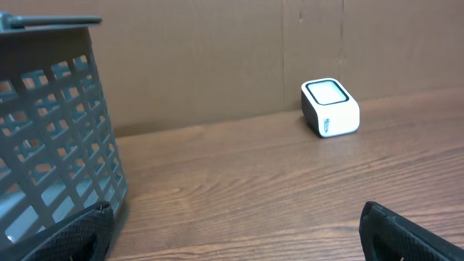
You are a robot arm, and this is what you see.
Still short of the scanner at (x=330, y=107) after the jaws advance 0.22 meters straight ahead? Yes.
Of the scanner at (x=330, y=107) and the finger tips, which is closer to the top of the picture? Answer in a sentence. The scanner at (x=330, y=107) is nearer the top of the picture than the finger tips.
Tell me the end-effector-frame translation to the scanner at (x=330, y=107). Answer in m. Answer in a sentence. It's 0.197 meters to the right, 0.095 meters down and 0.381 meters forward.
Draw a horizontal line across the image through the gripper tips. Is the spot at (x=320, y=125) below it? No.
